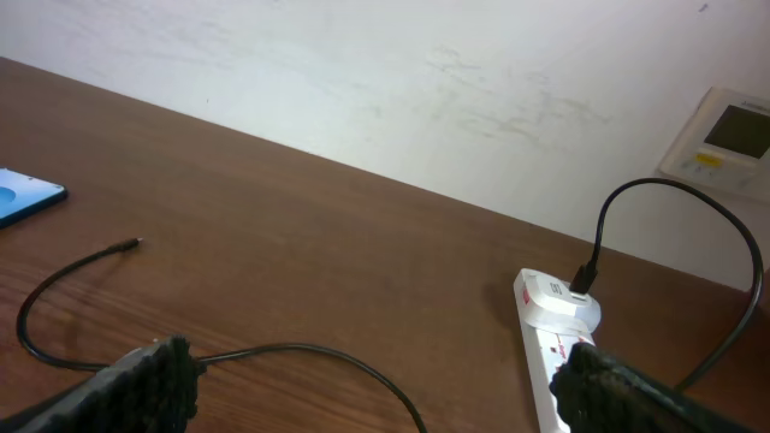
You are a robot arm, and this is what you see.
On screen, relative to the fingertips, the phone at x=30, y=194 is higher.
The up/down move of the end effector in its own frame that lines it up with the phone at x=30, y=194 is 0.061 m down.
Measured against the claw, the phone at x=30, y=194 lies left.
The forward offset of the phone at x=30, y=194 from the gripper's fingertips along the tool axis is 0.261 m.
